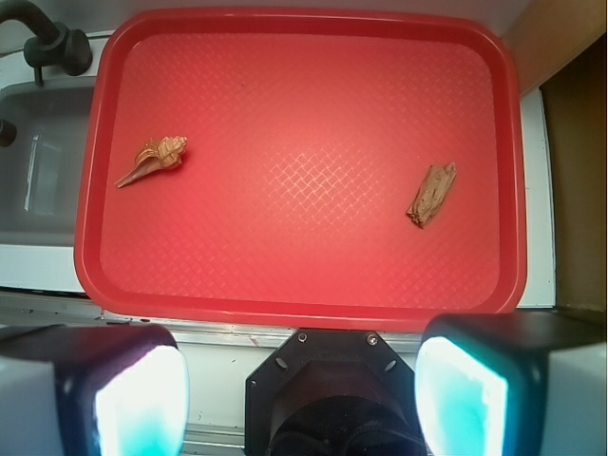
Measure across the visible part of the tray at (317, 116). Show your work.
Actual span: about 44.4 cm
Edges: (86, 160), (522, 176)
Span in the image = sqrt((522 - 86)^2 + (176 - 160)^2) = 436 px
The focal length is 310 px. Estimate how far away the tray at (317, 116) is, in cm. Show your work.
Depth = focal length * actual span / span in the image = 310 * 44.4 / 436 = 31.6 cm
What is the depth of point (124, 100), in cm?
32.7
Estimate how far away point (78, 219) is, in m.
0.304
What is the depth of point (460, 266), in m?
0.311
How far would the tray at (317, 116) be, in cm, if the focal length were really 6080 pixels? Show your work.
Depth = focal length * actual span / span in the image = 6080 * 44.4 / 436 = 619.2 cm
